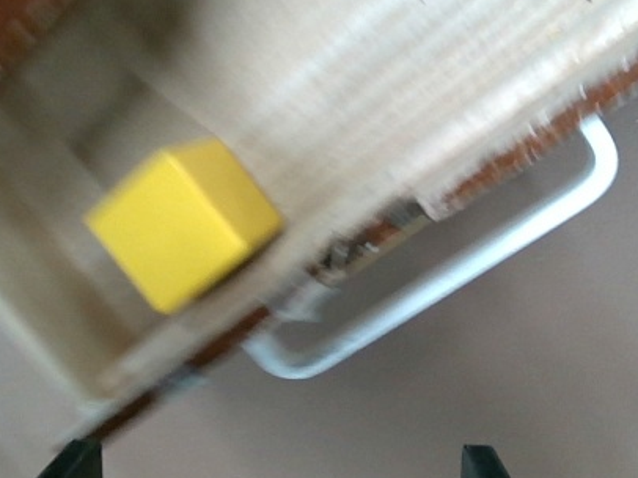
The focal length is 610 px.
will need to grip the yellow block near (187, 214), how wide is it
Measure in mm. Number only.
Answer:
63
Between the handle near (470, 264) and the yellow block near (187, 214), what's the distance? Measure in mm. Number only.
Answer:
110
